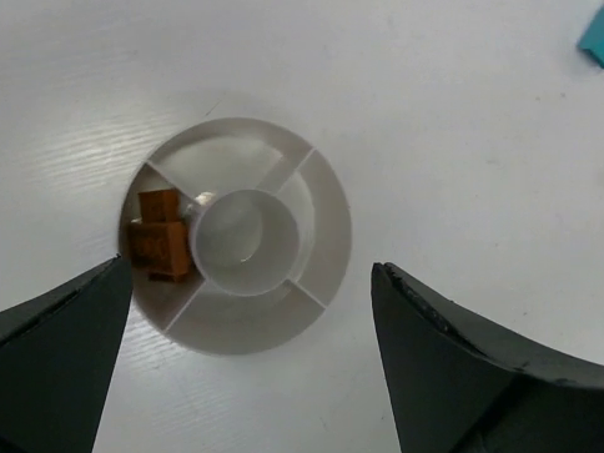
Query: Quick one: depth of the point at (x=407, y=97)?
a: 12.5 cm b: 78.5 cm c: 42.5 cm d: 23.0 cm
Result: c
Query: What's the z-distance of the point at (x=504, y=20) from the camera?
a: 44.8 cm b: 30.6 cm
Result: a
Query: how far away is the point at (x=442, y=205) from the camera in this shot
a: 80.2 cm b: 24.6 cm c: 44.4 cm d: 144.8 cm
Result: c
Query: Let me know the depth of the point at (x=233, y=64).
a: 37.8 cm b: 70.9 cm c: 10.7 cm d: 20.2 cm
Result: a
